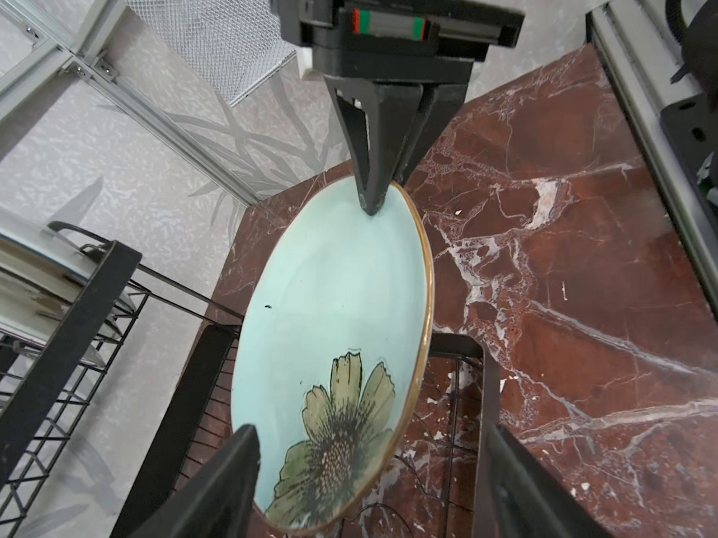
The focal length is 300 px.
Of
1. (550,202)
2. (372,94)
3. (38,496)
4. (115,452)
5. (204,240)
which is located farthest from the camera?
(204,240)

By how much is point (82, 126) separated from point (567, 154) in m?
0.767

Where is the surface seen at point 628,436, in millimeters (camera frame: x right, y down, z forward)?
(186, 108, 201)

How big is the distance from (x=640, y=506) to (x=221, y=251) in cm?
76.4

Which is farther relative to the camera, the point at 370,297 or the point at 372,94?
the point at 370,297

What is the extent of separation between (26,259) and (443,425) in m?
0.315

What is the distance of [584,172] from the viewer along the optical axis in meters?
0.300

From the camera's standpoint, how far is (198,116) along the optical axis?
2.090 ft

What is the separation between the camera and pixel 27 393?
17.4 cm

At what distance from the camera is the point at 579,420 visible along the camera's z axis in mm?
220

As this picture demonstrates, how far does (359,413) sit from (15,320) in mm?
205

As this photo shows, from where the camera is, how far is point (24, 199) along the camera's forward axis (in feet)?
1.600

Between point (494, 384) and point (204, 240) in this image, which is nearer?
point (494, 384)

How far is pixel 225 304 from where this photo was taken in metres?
0.601

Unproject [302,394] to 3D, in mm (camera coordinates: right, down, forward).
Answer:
(-35, 74, 195)

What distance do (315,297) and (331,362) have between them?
5.5cm

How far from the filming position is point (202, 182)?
724 mm

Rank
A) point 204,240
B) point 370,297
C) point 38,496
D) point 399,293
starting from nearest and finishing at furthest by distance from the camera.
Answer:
point 399,293, point 370,297, point 38,496, point 204,240

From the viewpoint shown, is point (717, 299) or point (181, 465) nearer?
point (717, 299)

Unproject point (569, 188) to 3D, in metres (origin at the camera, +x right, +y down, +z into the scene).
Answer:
(0.217, -0.077, 0.302)

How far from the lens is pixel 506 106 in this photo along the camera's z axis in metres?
0.408

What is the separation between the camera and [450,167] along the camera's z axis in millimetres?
416

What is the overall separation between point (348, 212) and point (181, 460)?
0.426 metres
